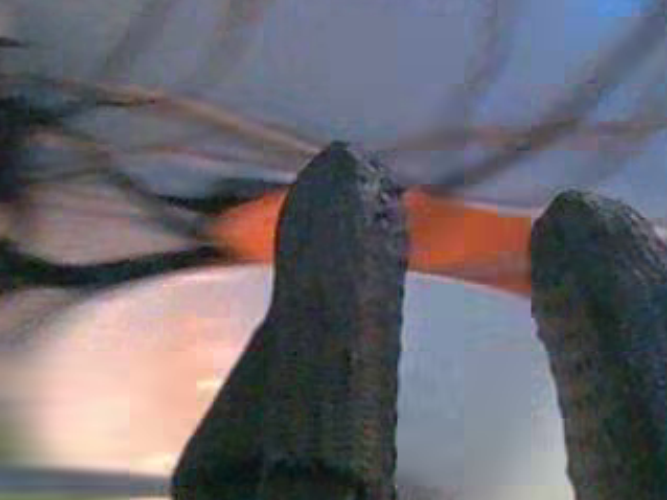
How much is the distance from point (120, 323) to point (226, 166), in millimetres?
About 366 mm
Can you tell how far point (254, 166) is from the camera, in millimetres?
About 590 mm
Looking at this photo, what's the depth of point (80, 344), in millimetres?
About 222 mm
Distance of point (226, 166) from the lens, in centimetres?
About 59.3 cm
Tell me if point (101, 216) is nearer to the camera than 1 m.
Yes
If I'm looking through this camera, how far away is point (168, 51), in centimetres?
About 58.9 cm
